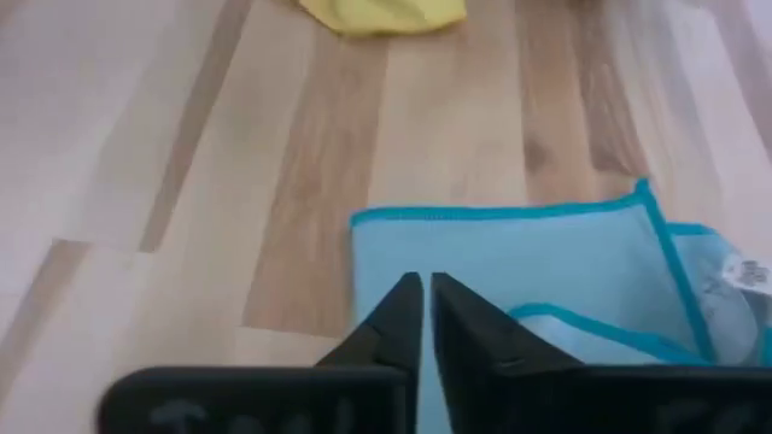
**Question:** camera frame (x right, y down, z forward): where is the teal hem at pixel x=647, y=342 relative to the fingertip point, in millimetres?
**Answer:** 109, 38, 70

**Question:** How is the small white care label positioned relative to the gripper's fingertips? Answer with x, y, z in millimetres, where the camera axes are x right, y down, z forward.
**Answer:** 147, 5, 63

